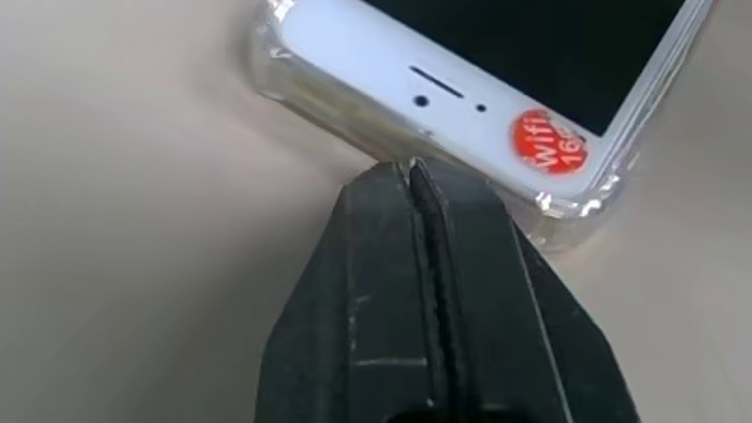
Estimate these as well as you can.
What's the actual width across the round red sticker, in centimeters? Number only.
1.1

